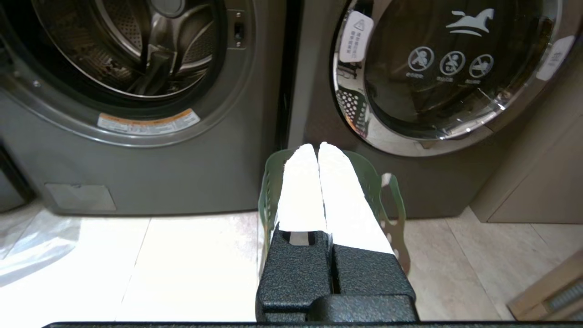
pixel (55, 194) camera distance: 82.6 cm.
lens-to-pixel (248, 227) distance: 94.3 cm.
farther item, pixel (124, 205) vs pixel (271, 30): Pixel (124, 205).
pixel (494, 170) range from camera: 92.5 cm.
